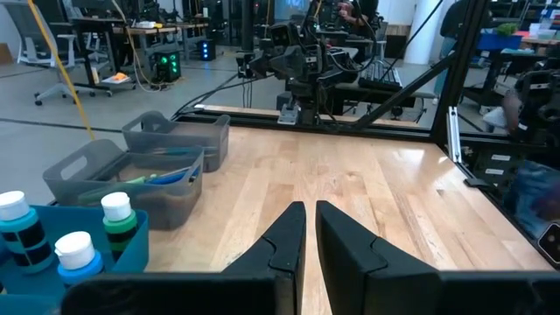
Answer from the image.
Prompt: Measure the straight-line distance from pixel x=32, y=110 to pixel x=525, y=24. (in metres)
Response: 6.36

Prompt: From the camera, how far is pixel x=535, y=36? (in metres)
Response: 3.49

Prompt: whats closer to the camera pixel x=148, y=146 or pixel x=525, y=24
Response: pixel x=148, y=146

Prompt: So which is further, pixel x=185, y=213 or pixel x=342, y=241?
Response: pixel x=185, y=213

